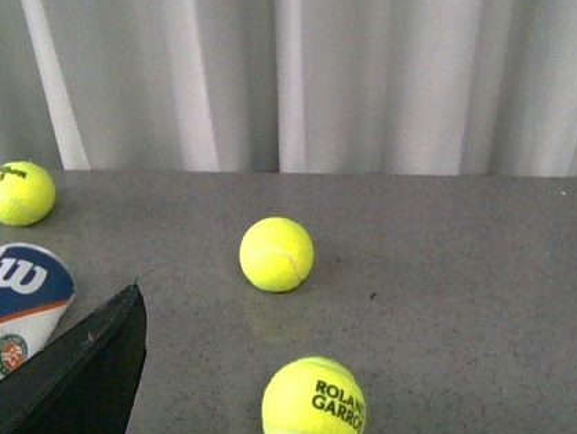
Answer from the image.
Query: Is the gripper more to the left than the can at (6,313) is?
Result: no
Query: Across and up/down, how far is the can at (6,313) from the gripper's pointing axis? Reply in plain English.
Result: To line the gripper up with the can at (6,313) in its own frame, it should move 9.6in to the left and 8.6in down.
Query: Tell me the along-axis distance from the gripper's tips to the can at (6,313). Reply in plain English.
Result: To be level with the can at (6,313), the gripper must still advance 8.9in.
